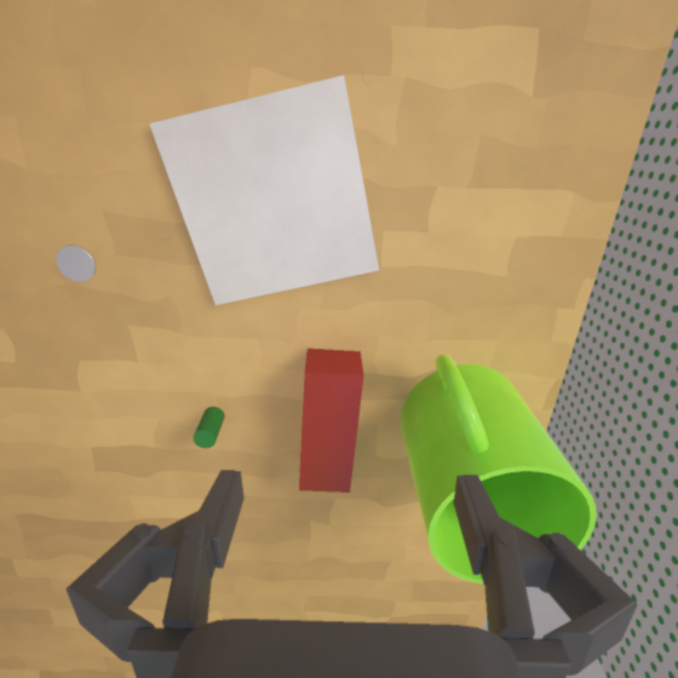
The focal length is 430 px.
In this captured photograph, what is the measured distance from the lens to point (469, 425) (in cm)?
21.8

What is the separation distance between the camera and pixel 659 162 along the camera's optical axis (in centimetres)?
67.8

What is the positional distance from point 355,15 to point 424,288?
0.151 metres

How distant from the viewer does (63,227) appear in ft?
0.843

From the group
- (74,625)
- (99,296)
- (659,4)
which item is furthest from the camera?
(74,625)

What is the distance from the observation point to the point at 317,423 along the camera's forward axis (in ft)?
0.927

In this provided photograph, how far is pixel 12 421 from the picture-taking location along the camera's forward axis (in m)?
0.317

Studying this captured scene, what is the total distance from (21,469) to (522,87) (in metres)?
0.430

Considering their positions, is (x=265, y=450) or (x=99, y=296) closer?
(x=99, y=296)

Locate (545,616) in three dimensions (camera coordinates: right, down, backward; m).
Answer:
(0.735, 0.989, -1.539)

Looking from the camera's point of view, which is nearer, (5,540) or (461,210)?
(461,210)

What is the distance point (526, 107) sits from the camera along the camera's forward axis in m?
0.234

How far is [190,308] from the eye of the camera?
0.281 m

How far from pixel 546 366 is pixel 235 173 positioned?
0.241 m

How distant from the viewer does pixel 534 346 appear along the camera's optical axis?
29.8 centimetres

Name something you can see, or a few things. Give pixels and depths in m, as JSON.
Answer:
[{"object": "block", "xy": [329, 419], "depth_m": 0.282}, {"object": "mug", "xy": [487, 458], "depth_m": 0.221}, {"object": "tile", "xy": [271, 190], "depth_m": 0.246}, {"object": "coin", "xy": [76, 263], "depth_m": 0.265}, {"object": "cap", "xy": [208, 427], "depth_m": 0.292}]

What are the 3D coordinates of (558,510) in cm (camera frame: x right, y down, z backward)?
(13.1, 10.2, -25.7)

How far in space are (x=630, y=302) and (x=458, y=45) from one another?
2.204ft
